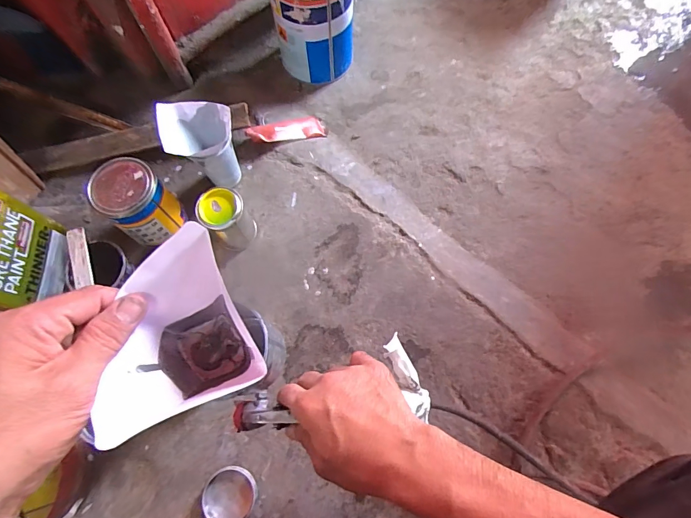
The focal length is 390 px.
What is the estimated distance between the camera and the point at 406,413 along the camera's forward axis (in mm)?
310

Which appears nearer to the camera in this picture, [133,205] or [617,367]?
[133,205]

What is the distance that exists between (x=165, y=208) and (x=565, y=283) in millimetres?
736

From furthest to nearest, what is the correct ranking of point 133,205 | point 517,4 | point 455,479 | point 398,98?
point 517,4
point 398,98
point 133,205
point 455,479

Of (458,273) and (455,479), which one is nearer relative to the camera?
(455,479)

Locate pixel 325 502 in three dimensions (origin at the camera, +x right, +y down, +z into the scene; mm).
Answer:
(-30, 360, 573)

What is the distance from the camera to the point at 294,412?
1.117ft

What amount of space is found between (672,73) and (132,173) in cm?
117.1

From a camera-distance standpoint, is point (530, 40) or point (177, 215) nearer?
point (177, 215)

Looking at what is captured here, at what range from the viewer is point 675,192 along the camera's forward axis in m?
0.773

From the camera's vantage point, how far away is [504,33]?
93.4 centimetres

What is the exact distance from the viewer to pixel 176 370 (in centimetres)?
28.0

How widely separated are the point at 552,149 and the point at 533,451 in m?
0.592

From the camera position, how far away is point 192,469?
594 millimetres

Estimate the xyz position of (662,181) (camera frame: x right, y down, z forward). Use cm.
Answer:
(64.3, -15.7, 78.5)

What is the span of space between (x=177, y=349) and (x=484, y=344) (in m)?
0.510

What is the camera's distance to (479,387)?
24.66 inches

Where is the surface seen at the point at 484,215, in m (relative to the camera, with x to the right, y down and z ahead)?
(0.279, -0.086, 0.774)

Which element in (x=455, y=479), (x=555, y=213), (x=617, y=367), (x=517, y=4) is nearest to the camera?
(x=455, y=479)

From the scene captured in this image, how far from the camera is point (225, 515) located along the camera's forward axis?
0.576 metres

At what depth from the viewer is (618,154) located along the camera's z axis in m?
0.821

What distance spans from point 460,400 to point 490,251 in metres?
0.291

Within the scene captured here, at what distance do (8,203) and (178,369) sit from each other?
1.492 ft
